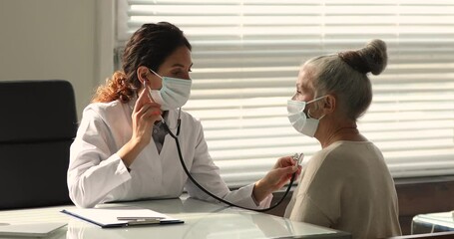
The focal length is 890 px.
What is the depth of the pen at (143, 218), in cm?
234.8
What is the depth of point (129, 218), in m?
2.404
